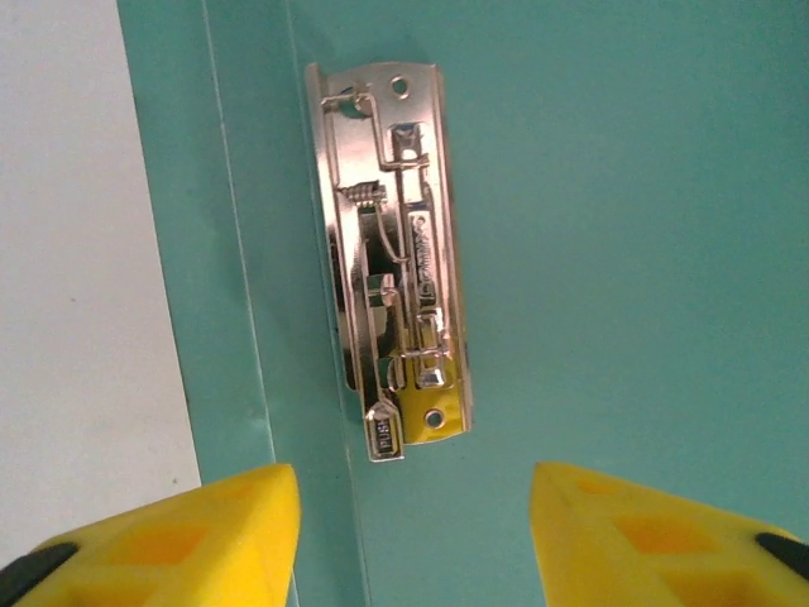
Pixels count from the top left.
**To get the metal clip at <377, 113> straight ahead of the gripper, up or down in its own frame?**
up

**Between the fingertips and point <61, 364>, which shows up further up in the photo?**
point <61, 364>

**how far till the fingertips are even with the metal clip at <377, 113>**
about 2.5 in

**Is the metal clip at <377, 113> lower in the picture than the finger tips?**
no

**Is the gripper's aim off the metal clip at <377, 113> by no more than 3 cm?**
no

